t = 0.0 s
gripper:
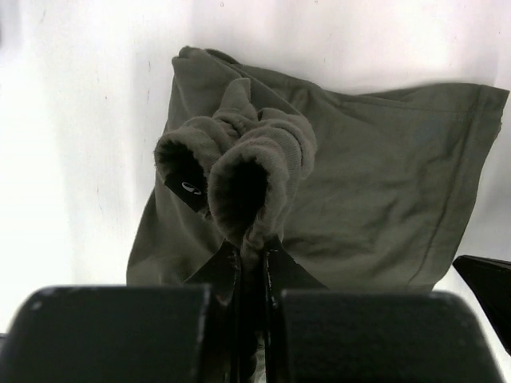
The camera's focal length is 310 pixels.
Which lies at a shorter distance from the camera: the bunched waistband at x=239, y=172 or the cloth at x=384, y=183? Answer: The bunched waistband, by the look of it.
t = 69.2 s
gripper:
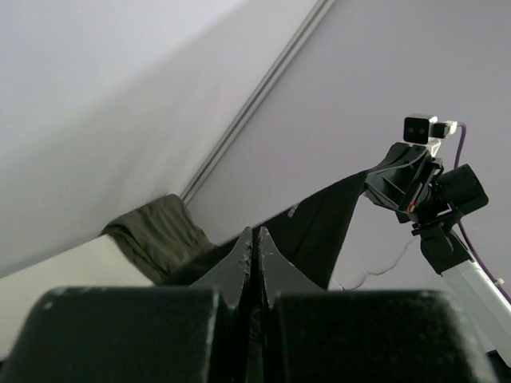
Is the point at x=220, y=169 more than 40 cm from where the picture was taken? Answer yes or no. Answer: yes
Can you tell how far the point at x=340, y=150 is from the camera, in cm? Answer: Close to 81.4 cm.
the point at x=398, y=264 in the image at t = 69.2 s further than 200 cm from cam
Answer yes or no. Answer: no
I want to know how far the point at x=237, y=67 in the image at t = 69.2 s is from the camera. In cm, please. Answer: Roughly 66.0 cm.
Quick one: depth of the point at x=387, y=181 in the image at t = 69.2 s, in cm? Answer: Close to 44.2 cm.
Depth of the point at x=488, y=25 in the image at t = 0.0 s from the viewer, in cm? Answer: Around 25.9 cm.
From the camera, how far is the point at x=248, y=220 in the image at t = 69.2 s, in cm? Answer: 95.4 cm or so.
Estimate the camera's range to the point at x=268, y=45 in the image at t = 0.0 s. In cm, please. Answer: 28.3 cm or so.
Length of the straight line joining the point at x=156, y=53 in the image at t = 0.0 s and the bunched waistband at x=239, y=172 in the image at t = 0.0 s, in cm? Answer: About 23.8 cm apart.
